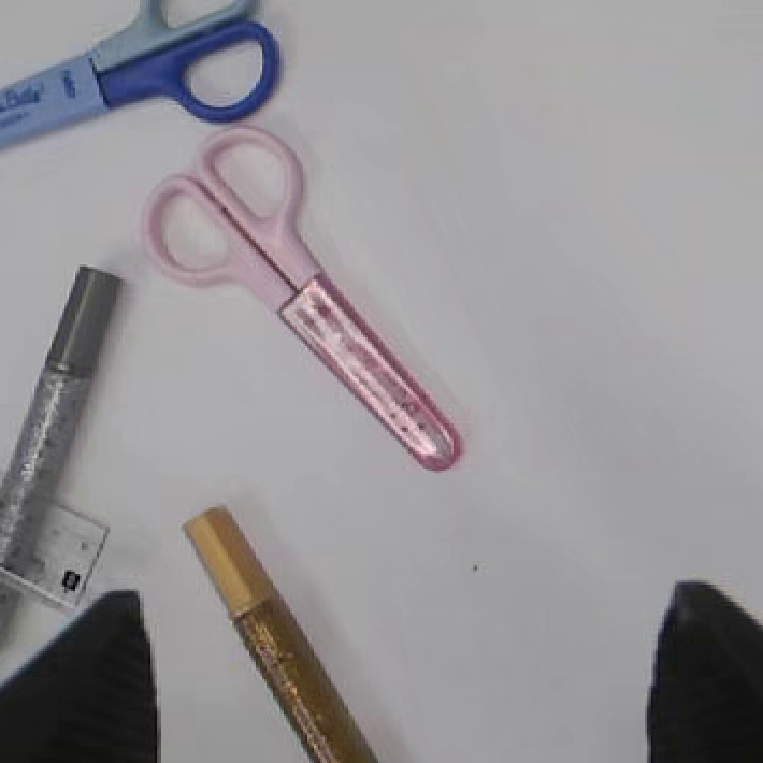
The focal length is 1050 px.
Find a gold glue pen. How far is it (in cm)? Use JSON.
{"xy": [319, 703], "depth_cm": 30.7}
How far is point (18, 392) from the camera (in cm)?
33.2
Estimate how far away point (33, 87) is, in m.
0.326
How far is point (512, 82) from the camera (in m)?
0.313
